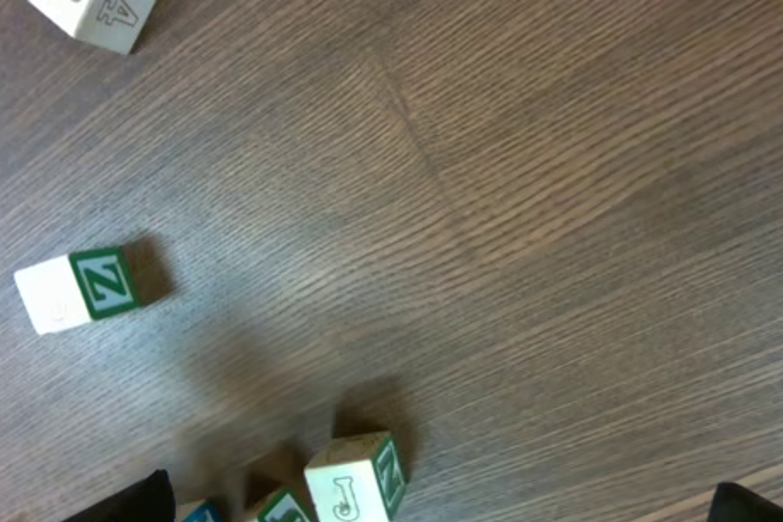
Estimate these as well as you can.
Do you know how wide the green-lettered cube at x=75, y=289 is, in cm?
Best guess: 2.8 centimetres.

